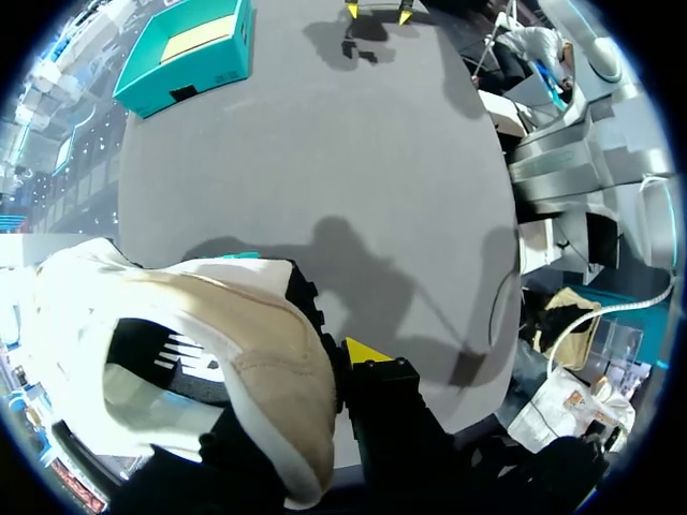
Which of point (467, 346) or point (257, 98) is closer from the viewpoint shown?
point (257, 98)

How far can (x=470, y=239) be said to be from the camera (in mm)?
434

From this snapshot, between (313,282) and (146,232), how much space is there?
382 millimetres

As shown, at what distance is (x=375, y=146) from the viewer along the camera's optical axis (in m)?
0.402

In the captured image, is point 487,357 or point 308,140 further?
point 487,357

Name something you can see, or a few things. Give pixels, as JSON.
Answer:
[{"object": "shoe", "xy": [192, 361]}]

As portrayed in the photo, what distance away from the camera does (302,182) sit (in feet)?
1.288

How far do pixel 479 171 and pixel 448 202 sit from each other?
0.135 meters

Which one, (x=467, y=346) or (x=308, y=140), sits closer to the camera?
(x=308, y=140)

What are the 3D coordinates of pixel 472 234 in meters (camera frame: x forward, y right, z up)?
(0.434, 0.301, 0.049)

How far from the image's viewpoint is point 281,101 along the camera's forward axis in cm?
37.7

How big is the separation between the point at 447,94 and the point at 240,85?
19.36 inches

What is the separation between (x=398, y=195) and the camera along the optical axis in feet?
1.353

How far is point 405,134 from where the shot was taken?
0.407 metres

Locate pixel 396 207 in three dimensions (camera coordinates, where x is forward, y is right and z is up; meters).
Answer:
(0.413, 0.115, 0.093)

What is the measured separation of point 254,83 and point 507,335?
34.84 inches

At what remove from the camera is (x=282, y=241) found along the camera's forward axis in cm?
39.5

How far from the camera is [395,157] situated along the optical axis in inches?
16.05
